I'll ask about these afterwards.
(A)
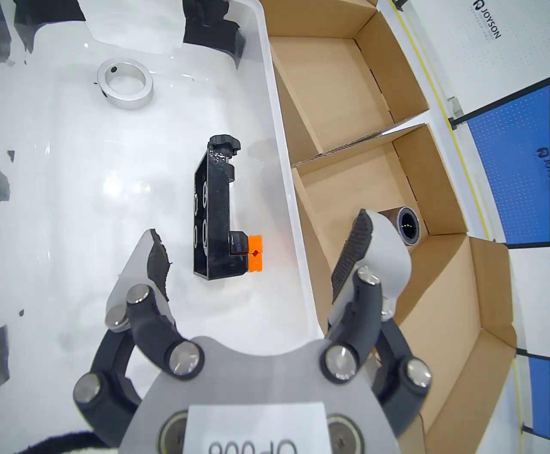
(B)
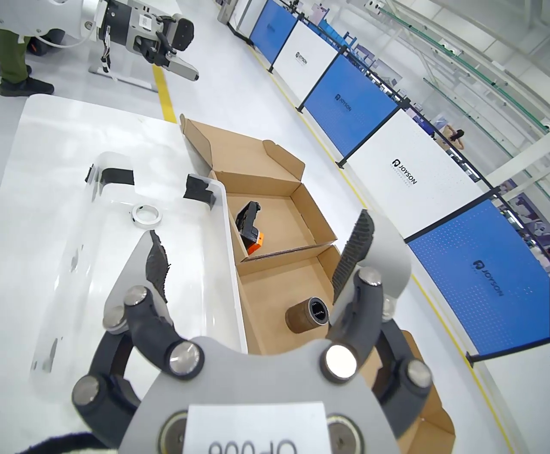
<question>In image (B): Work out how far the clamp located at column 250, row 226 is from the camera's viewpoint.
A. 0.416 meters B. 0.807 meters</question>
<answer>A</answer>
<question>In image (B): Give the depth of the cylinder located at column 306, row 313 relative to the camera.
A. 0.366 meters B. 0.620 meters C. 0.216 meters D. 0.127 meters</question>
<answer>A</answer>
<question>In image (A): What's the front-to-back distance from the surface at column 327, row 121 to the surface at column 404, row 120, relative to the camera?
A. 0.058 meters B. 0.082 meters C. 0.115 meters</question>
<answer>A</answer>
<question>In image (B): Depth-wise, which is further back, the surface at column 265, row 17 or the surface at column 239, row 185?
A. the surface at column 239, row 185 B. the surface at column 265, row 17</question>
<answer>B</answer>
